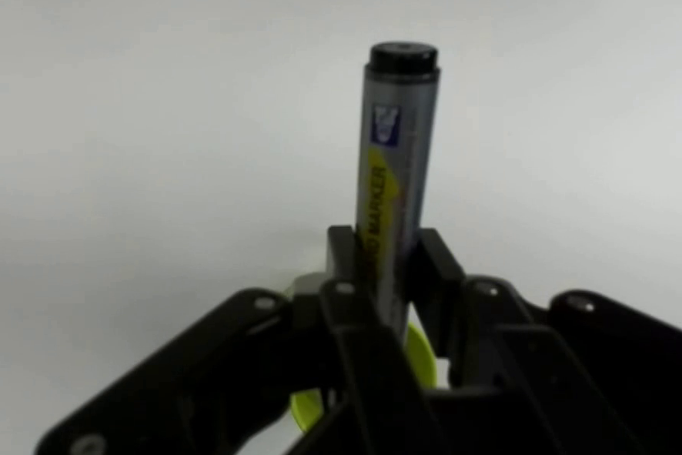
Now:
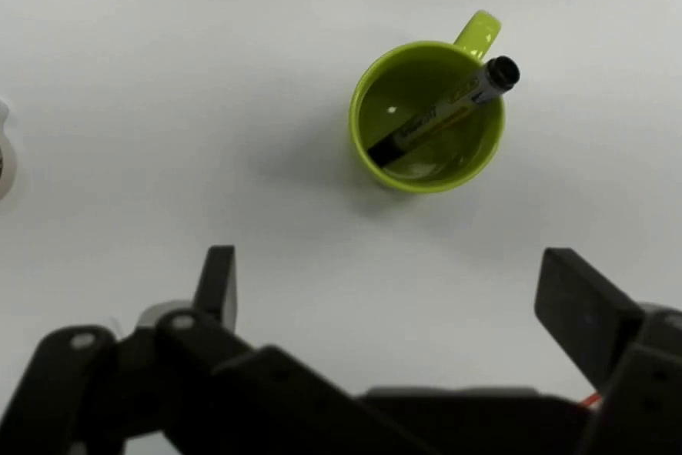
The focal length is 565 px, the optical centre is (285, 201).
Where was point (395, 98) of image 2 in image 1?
hidden
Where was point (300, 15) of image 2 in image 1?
[211, 222]
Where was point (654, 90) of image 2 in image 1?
[543, 275]
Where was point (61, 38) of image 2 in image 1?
out of view
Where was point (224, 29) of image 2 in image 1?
[127, 241]
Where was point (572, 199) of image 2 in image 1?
hidden
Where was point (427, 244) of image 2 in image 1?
hidden
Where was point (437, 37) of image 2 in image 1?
hidden
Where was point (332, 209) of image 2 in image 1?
hidden
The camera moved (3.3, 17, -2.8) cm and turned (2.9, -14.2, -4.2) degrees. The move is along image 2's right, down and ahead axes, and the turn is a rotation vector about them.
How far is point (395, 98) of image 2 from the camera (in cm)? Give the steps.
Same point in image 1: hidden, so can't triangulate
Depth by eye ≈ 40.1 cm
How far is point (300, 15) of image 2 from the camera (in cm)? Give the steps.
Same point in image 1: (211, 222)
Lens distortion: small
With the camera's turn undone = (211, 222) rotated by (-2.9, 14.2, 4.2) degrees = (349, 250)
Parallax in y = 250 - 15 = 235 px
Pixels from centre = 250 - 201 = 49 px
Depth = (focal length × move down - pixels from centre × move ahead) / parallax = (565 × 17 - 49 × (-2.8)) / 235 = (9605 - (-137.2)) / 235 = 9742.2 / 235 = 41.5 cm
